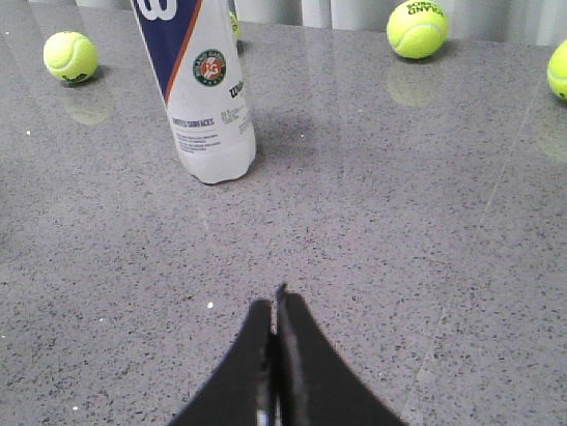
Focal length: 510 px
**Question:** So how far away from us is the surface at <67, 172> in this picture in inches? Round it.
**Answer:** 20 in.

**Question:** Determine whether the surface at <109, 162> or the surface at <117, 294> is closer to the camera.
**Answer:** The surface at <117, 294> is nearer.

**Question:** Which object lies further away from the lens, the surface at <325, 278> or the surface at <244, 2>?
**Answer:** The farther one is the surface at <244, 2>.

**Question:** Check the photo: how much farther is the surface at <242, 52> than the surface at <436, 125> in inches? Round it.
**Answer:** Depth difference is 8 in.

**Question:** Give an estimate of the distance between the surface at <436, 125> and the surface at <325, 278>. Measure in inches. Round it.
**Answer:** 9 in

**Question:** dist the surface at <67, 172> to the surface at <117, 294> in inches? Round it.
**Answer:** It comes to 8 in.

